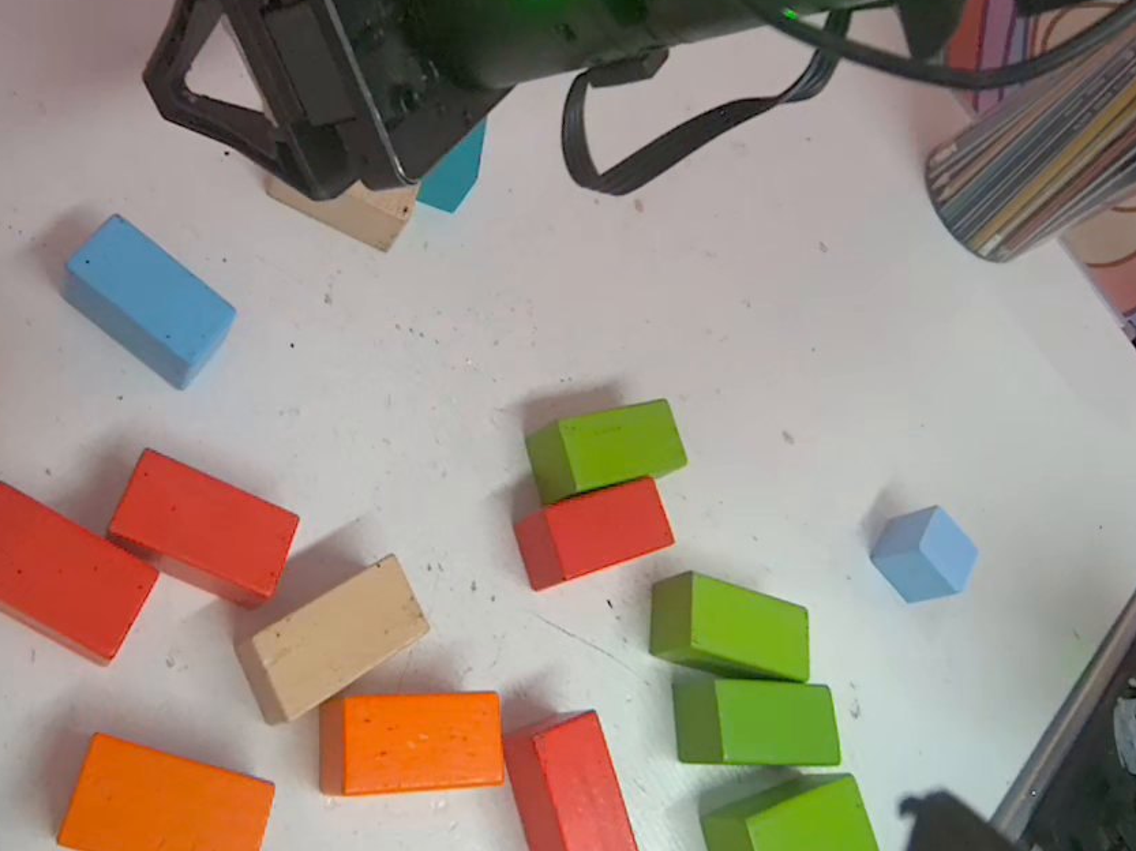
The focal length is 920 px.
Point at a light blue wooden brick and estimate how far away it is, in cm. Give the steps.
Position in the image: (132, 285)
Edge pixels: (82, 248), (212, 354)
Apparent span = sqrt((212 - 82)^2 + (354 - 248)^2) = 168 px
Physical span: about 6.0 cm
Distance from the camera = focal length * physical span / apparent span = 920 * 6.0 / 168 = 32.9 cm
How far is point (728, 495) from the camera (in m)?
0.437
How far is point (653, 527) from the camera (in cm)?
37.8
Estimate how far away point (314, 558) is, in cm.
35.1
